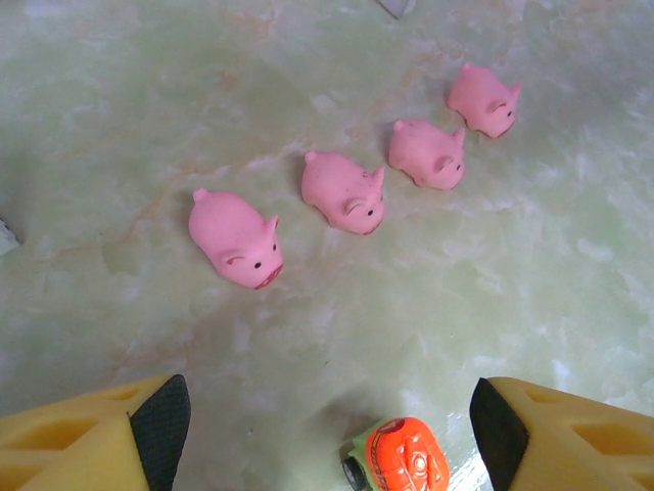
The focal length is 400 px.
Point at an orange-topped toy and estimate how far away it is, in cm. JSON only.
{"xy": [399, 456], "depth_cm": 14.2}
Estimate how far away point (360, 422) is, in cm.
17.8
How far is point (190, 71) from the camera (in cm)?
22.8
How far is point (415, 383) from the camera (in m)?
0.191
